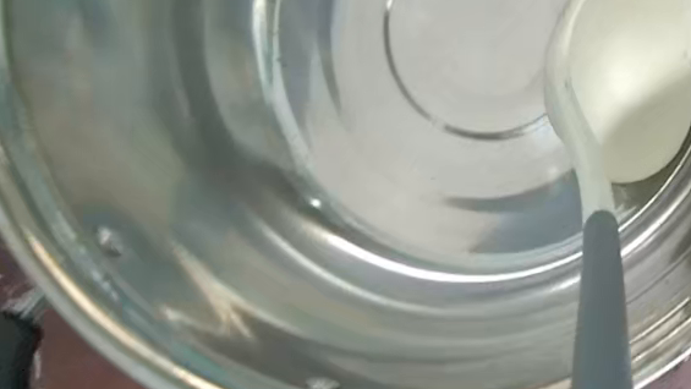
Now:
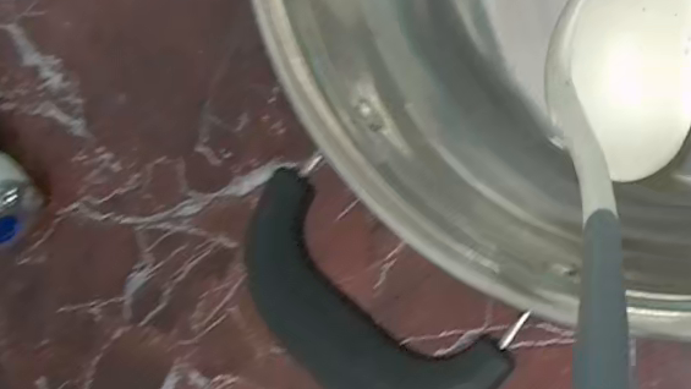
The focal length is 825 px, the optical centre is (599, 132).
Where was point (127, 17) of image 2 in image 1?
out of view
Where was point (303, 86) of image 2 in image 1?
[20, 220]
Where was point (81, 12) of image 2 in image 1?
out of view
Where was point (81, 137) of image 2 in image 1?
out of view
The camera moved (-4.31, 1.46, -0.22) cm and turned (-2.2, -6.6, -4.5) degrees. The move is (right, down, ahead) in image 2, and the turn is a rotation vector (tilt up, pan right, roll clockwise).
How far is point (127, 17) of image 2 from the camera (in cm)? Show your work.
In image 1: out of view, so can't triangulate
Estimated depth ≈ 38.2 cm
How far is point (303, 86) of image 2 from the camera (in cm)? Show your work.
In image 1: (20, 220)
Lens distortion: small
With the camera's turn undone = (20, 220) rotated by (2.2, 6.6, 4.5) degrees = (149, 144)
Disparity in x = 149 − 303 = -154 px
Pixels from centre = 149 − 599 = -450 px
Depth = (focal length × move right − pixels from centre × move ahead) ÷ disparity = (825 × (-4.31) − (-450) × (-0.22)) ÷ (-154) = (-3555.75 − 99) ÷ (-154) = -3654.75 ÷ (-154) = 23.7 cm
